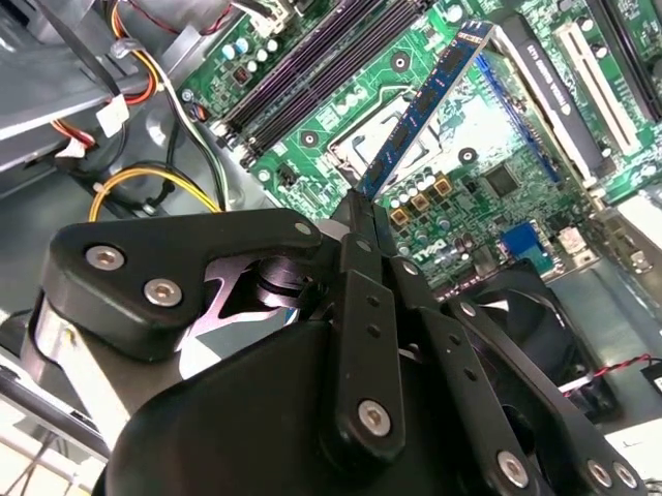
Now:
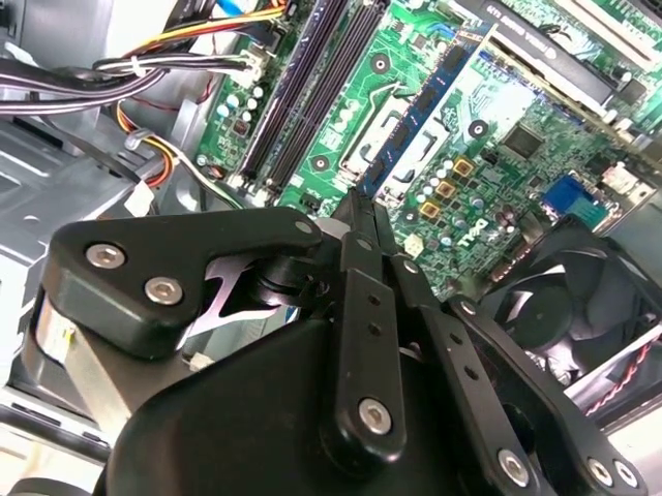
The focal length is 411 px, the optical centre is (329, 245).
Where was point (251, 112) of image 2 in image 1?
[258, 63]
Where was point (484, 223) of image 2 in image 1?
[442, 244]
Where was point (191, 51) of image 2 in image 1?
out of view
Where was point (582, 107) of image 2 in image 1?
[574, 167]
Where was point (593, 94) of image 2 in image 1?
[586, 158]
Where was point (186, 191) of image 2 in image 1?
[157, 122]
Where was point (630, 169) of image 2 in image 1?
[581, 234]
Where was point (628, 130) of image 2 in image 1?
[601, 199]
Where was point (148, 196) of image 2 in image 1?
[123, 114]
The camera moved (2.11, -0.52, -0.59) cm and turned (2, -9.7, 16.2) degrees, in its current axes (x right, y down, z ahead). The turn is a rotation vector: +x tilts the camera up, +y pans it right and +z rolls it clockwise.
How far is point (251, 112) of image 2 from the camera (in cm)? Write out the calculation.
In image 1: (258, 63)
Lens distortion: small
Corrected for the turn = (258, 63) rotated by (-2, 9.7, -16.2) degrees = (284, 100)
Shift in x = 284 - 251 = 33 px
Pixels from centre = 284 - 329 = -45 px
Depth = (focal length · move right - pixels from centre · move ahead) / shift = (411 · 2.11 - (-45) · (-0.59)) / 33 = (867.21 - 26.55) / 33 = 840.66 / 33 = 25.5 cm
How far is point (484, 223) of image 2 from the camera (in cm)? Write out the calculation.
In image 1: (442, 244)
Lens distortion: small
Corrected for the turn = (442, 244) rotated by (-2, 9.7, -16.2) degrees = (517, 215)
Shift in x = 517 - 484 = 33 px
Pixels from centre = 517 - 329 = 188 px
Depth = (focal length · move right - pixels from centre · move ahead) / shift = (411 · 2.11 - 188 · (-0.59)) / 33 = (867.21 - (-110.92)) / 33 = 978.13 / 33 = 29.6 cm
